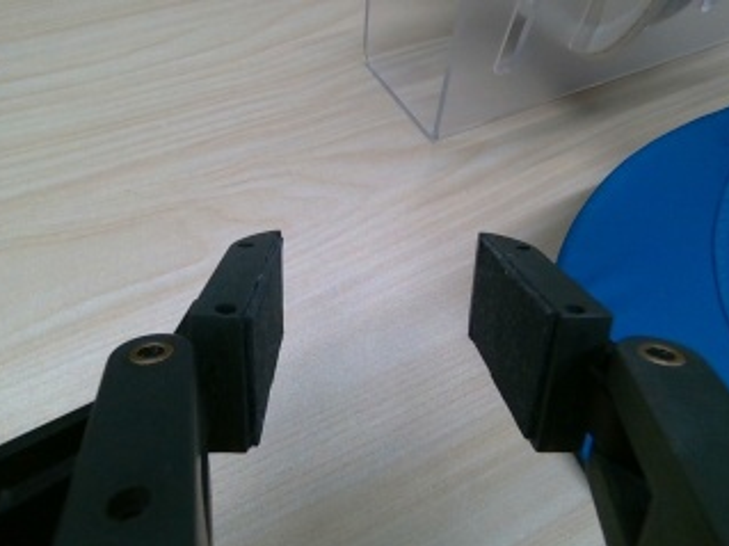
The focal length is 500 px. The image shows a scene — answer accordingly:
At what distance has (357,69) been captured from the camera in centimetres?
24.6

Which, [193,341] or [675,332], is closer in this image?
[193,341]

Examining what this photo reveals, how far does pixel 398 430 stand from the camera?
14.9 centimetres

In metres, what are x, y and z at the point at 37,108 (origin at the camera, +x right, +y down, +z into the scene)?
(-0.148, -0.075, 0.219)

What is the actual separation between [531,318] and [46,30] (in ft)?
0.950

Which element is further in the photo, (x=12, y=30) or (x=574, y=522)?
(x=12, y=30)

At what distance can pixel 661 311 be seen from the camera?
153 millimetres

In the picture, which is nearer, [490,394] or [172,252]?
[490,394]

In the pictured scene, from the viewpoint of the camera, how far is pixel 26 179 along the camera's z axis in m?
0.195

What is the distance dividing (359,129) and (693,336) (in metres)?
0.149

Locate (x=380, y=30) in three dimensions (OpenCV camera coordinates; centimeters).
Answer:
(0.8, -11.7, 23.9)

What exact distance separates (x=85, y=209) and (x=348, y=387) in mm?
124

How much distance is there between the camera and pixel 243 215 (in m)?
0.191

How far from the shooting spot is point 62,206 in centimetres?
18.9

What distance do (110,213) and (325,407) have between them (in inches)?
4.47

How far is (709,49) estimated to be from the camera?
0.888ft

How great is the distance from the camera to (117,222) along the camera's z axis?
18.5 centimetres
